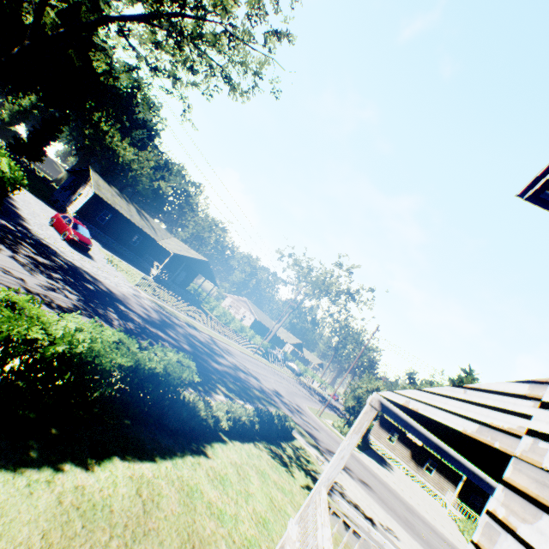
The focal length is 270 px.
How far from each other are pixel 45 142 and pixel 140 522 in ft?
256

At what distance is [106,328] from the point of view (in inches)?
252

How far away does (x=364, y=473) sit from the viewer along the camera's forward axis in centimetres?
2033

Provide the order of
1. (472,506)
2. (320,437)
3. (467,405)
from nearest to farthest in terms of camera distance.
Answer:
(467,405)
(320,437)
(472,506)

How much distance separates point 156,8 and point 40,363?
70.8 ft

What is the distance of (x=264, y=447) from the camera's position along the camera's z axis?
38.8ft

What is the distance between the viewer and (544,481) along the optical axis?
1849 mm

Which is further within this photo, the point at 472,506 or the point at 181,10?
the point at 472,506

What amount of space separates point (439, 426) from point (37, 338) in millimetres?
6739

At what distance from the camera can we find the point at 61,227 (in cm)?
2133

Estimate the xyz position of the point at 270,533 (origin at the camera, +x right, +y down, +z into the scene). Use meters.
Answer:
(-0.10, 6.65, 7.05)

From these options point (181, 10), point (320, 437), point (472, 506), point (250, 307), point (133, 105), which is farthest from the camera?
point (133, 105)

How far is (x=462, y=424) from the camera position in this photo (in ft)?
9.84

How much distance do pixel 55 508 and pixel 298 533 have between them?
15.1 ft

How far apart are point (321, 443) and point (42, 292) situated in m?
18.9

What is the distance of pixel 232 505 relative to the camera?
7.00 m

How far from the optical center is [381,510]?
1490 centimetres

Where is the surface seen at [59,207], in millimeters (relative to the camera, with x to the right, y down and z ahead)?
(-26958, -8448, 34438)

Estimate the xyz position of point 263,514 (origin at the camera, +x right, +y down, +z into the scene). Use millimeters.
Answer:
(-296, 6609, 7566)

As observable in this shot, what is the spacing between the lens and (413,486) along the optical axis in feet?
102

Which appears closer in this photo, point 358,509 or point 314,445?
point 358,509

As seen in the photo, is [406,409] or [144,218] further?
[144,218]

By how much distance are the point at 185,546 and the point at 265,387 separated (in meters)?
19.2
